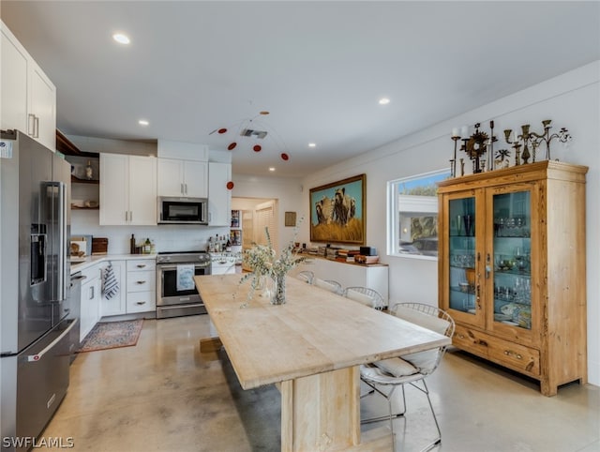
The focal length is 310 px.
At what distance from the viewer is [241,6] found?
6.26 feet

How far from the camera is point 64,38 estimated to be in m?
2.25

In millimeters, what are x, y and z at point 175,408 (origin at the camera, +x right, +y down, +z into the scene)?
(-914, 1341, 2264)

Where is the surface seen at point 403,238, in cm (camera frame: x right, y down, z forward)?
(163, 20, 484)

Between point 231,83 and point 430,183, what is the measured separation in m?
3.02

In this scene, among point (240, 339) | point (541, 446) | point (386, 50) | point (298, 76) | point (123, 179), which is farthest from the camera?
point (123, 179)

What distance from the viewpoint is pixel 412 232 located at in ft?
15.4

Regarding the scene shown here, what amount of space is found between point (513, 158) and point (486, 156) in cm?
31

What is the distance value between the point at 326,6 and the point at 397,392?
2.85 m

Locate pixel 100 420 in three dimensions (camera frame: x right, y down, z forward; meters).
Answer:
(-1.37, 1.34, 2.12)

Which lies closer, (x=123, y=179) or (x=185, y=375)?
(x=185, y=375)

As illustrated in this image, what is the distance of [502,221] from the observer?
2.87m

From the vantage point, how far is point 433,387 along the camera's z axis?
101 inches

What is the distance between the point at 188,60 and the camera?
8.29 feet

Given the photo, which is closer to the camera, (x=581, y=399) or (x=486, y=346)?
(x=581, y=399)

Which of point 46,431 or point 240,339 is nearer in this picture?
point 240,339

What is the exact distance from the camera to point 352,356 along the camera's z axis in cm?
135

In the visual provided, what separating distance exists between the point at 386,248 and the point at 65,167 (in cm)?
421

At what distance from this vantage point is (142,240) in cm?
502

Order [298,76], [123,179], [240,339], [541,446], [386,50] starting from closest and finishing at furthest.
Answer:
[240,339], [541,446], [386,50], [298,76], [123,179]

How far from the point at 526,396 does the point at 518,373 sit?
1.41 feet

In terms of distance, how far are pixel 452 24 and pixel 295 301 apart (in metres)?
2.21

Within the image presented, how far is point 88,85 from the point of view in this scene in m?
2.99
